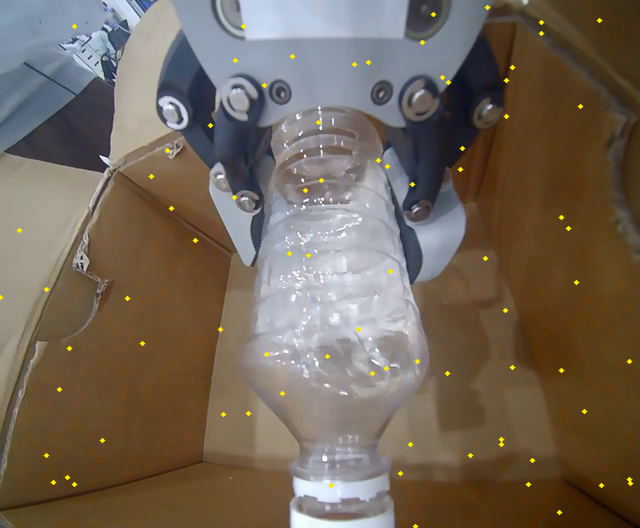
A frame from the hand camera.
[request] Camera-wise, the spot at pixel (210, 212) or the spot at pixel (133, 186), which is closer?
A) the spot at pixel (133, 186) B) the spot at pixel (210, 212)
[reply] A
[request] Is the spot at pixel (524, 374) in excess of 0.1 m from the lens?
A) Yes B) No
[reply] A
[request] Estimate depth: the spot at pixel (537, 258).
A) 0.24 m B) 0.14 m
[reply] B
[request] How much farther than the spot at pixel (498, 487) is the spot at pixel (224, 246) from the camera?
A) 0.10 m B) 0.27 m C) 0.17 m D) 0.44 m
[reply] C
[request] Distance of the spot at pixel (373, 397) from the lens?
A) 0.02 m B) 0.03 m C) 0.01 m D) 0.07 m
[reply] D
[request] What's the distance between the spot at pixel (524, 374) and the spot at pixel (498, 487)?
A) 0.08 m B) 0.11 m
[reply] A
